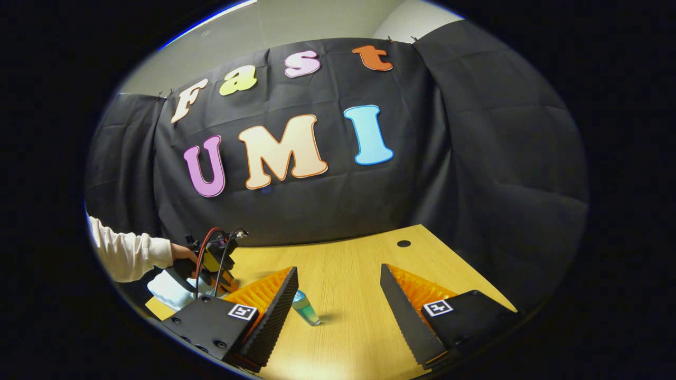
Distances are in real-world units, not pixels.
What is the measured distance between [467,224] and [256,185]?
41.72 inches

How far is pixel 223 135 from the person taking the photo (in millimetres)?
643

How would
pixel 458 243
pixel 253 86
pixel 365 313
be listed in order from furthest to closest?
pixel 458 243, pixel 253 86, pixel 365 313

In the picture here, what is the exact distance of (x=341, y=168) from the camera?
2.280 feet

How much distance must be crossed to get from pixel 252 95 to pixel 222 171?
470mm

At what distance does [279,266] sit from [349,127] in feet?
2.373

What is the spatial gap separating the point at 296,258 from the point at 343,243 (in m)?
0.215

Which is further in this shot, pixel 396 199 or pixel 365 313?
pixel 396 199

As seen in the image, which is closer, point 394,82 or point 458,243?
point 394,82

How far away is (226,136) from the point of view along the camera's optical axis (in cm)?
64.5

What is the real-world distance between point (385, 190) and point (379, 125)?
334 millimetres

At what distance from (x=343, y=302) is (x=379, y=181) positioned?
0.547 meters

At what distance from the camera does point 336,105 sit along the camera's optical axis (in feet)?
2.238

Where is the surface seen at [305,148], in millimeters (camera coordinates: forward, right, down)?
(682, -139, -225)

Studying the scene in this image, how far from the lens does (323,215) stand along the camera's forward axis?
0.717 metres

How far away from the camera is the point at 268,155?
0.670m

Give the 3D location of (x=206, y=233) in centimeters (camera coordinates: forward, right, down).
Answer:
(72.0, -75.4, 24.8)

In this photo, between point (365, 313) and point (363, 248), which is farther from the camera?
point (363, 248)

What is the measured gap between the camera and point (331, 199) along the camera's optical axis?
70.7cm

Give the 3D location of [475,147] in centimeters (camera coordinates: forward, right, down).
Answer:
(56.6, 64.2, -25.5)

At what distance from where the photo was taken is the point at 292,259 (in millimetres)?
623

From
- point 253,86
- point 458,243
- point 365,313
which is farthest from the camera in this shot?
point 458,243

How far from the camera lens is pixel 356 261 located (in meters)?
0.564
